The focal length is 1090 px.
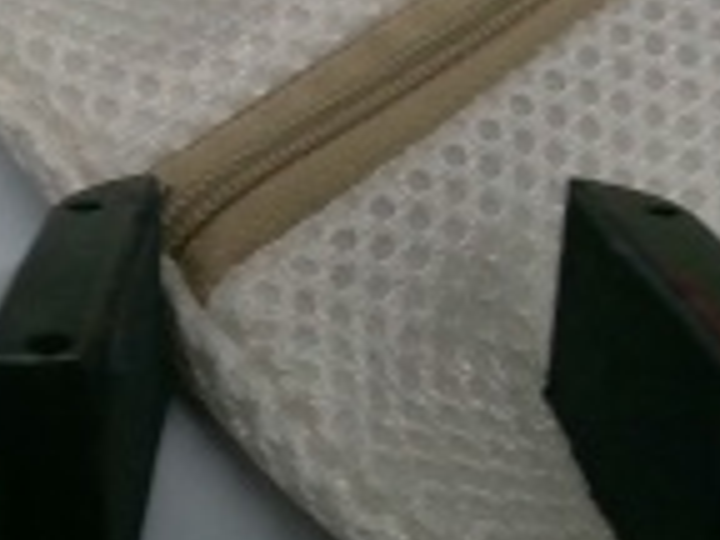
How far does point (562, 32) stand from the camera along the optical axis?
140 mm

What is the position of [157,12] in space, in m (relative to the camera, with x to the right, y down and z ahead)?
(-0.023, -0.029, 0.120)

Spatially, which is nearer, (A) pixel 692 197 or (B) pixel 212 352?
(B) pixel 212 352

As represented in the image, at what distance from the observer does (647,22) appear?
14.5 centimetres

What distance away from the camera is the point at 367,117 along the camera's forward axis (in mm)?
120

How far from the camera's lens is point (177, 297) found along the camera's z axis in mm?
100

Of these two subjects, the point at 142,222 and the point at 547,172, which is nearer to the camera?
the point at 142,222

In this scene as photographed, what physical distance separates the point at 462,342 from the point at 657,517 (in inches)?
1.28

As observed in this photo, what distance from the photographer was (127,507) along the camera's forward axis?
81 mm

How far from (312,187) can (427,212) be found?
13 millimetres

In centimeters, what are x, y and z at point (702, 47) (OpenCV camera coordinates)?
(4.4, -2.9, 14.5)

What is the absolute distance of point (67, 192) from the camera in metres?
0.103

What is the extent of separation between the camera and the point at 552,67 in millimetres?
137

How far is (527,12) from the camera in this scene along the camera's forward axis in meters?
0.138

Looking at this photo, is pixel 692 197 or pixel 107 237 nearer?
pixel 107 237

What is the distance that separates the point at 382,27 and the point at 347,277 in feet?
0.109

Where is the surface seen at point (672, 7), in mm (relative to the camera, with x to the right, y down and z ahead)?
(42, -35, 148)

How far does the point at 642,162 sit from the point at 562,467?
1.75 inches

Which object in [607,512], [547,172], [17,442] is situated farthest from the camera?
[547,172]

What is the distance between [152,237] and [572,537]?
0.046 meters

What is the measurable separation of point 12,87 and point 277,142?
28 mm

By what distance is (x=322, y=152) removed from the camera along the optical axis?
116mm

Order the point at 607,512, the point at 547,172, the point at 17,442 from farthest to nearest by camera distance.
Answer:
the point at 547,172
the point at 607,512
the point at 17,442
